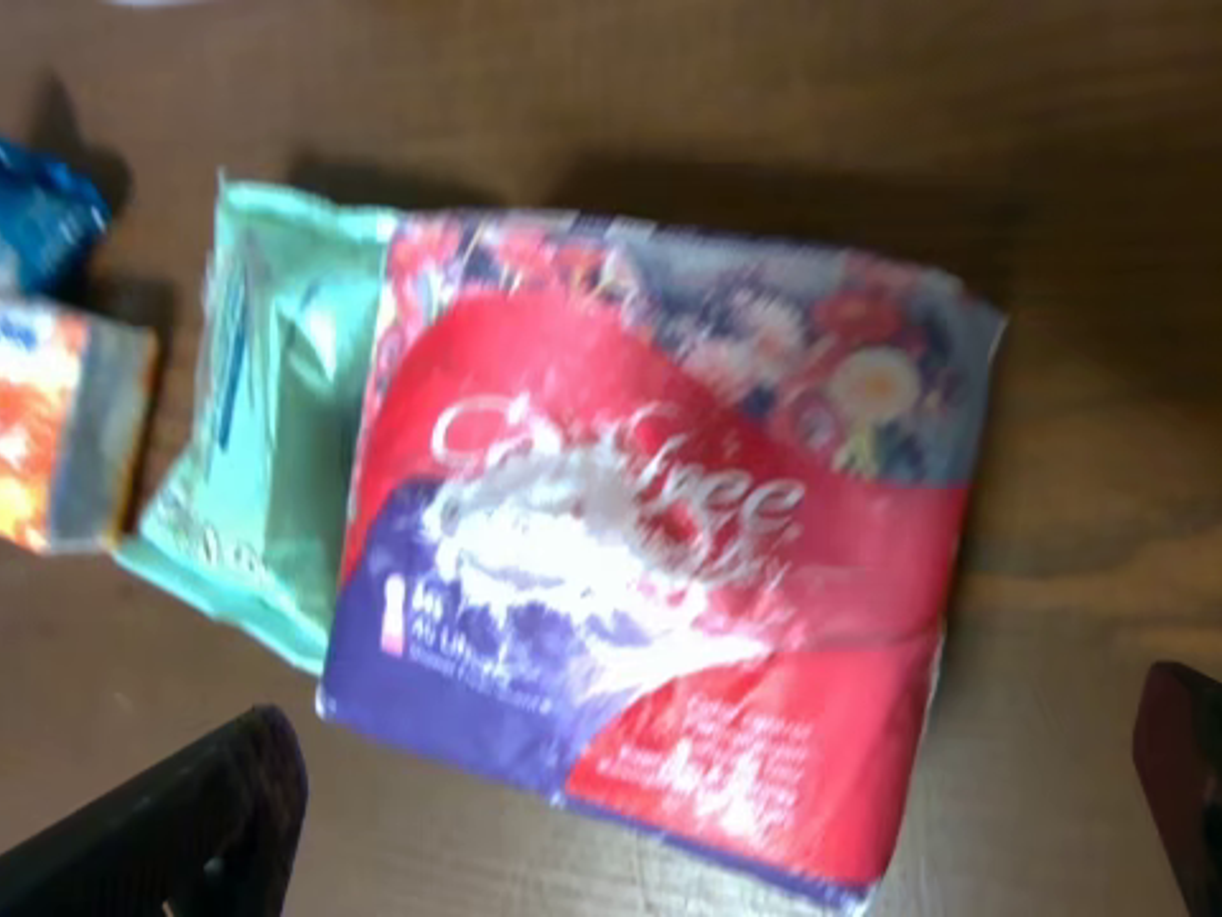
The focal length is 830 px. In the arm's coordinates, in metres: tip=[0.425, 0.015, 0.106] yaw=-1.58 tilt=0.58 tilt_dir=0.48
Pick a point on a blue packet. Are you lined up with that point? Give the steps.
Blue packet: pixel (8, 215)
Going straight down, the gripper lands at: (788, 673)
Error right in the picture ~ -0.254 m
Error up in the picture ~ 0.121 m
Picture right, in the arm's axes = (cos(yaw), sin(yaw)) = (cos(-1.58), sin(-1.58)) = (-0.009, -1.000)
Picture up, in the arm's axes = (-sin(yaw), cos(yaw)) = (1.000, -0.009)
Move = error right * picture right + error up * picture up = -0.254 * (-0.009, -1.000) + 0.121 * (1.000, -0.009) = (0.123, 0.253) m
Target = tip + move = (0.425, 0.015) + (0.123, 0.253) = (0.548, 0.268) m
Length of the move = sqrt(0.123**2 + 0.253**2) = 0.281 m
Lined up (within 0.02 m)? 0.281 >= 0.02, so no
